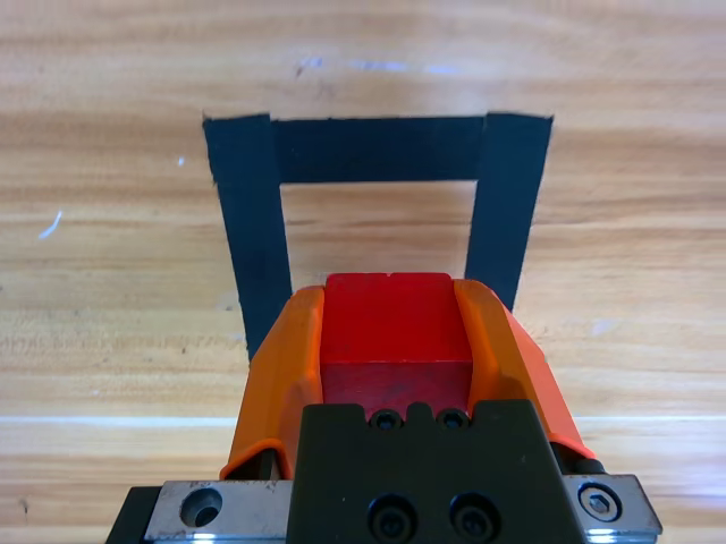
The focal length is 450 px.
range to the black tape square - 136 millimetres
